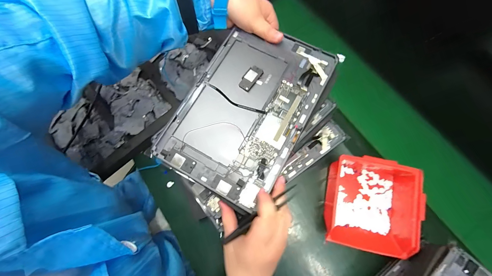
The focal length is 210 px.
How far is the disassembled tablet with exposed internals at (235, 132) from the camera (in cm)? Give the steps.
Edge pixels: (295, 37), (200, 184)
True span ≈ 25.1 cm
Span in the image = sqrt((295 - 200)^2 + (184 - 37)^2) = 175 px
Distance = focal length * true span / span in the image = 210 * 25.1 / 175 = 30.1 cm
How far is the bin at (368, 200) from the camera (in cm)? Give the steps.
Edge pixels: (374, 157), (374, 253)
True span ≈ 15.5 cm
Span in the image = 253 - 157 = 96 px
Distance = focal length * true span / span in the image = 210 * 15.5 / 96 = 33.9 cm
